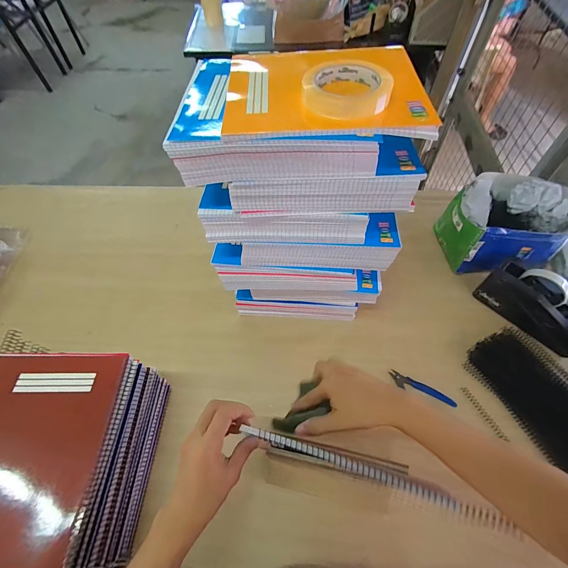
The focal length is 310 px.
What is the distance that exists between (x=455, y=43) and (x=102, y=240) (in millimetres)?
2019

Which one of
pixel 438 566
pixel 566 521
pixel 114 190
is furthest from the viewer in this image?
pixel 114 190

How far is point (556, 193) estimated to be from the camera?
653 mm

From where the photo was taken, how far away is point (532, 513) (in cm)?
26.9

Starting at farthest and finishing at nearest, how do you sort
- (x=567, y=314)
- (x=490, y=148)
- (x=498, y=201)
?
(x=490, y=148) > (x=498, y=201) > (x=567, y=314)

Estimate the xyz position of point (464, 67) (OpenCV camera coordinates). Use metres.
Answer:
(0.975, -1.169, 1.647)

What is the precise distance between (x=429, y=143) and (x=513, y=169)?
1071 millimetres

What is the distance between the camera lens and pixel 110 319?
0.70 metres

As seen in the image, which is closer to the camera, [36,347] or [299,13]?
[36,347]

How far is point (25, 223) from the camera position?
0.85 metres

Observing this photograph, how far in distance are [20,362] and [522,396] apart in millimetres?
868

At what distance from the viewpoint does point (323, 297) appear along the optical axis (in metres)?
0.63

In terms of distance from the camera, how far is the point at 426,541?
46.6cm

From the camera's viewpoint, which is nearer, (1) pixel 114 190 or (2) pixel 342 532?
(2) pixel 342 532

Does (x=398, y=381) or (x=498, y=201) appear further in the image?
(x=498, y=201)

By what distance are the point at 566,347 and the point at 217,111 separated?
76.0 cm

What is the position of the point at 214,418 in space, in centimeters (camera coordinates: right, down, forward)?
(-7.5, 14.6, 33.0)

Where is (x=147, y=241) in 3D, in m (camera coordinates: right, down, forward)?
(-0.355, -0.111, 0.795)

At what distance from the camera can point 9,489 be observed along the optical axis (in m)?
0.36

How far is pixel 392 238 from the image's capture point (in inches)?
19.27

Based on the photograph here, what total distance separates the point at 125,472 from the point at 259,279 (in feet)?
1.18

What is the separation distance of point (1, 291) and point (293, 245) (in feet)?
2.45

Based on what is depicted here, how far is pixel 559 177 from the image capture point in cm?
93.0
